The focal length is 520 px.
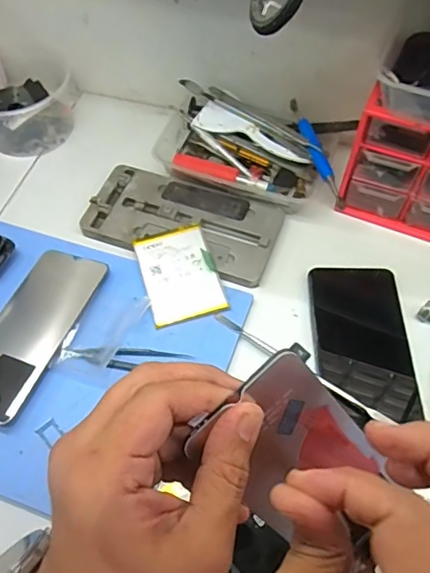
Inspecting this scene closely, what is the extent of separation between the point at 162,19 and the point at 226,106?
3.97 inches

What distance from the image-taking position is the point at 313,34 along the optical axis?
1.586ft

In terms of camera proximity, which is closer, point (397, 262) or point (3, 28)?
point (397, 262)

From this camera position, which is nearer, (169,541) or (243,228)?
(169,541)

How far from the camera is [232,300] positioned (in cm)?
44.4

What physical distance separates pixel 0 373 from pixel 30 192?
214 mm

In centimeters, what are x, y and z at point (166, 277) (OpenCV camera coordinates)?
(-4.2, -0.8, 44.8)

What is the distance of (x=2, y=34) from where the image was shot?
22.33 inches

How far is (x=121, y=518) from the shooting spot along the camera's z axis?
19.7cm

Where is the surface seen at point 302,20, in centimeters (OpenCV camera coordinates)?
(7.9, -24.3, 48.3)

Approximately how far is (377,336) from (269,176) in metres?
0.200

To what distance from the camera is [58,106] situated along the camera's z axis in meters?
0.569

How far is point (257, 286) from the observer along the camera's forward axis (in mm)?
465

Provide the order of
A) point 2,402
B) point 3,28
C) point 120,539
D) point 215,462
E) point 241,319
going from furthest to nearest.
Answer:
point 3,28 → point 241,319 → point 2,402 → point 215,462 → point 120,539

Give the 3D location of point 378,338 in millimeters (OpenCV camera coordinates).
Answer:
(135, 43, 433)

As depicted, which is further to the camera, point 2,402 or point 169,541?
point 2,402

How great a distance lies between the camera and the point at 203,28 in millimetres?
504

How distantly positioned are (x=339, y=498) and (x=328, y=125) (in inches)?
16.05

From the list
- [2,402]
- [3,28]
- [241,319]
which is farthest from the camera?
[3,28]

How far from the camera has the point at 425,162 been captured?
0.437m

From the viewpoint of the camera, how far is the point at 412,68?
0.423 m

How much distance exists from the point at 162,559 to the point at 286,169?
41.0cm

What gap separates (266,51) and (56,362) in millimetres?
357
